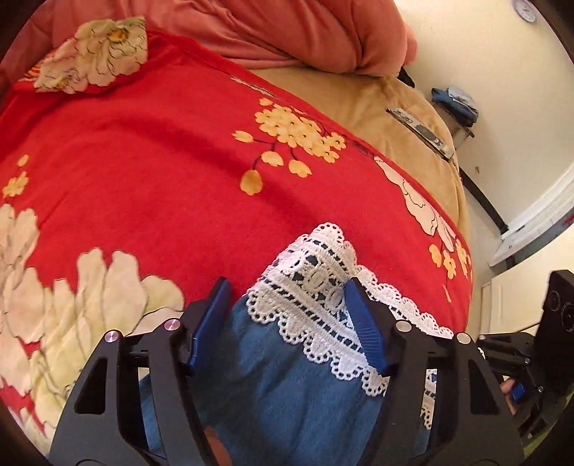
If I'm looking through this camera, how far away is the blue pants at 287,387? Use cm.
8.3 centimetres
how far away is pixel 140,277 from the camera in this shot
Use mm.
100 millimetres
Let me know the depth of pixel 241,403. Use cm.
7.4 centimetres
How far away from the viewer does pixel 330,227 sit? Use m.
0.112 metres
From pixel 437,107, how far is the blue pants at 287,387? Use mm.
1802 millimetres
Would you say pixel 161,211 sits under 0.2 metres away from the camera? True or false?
True
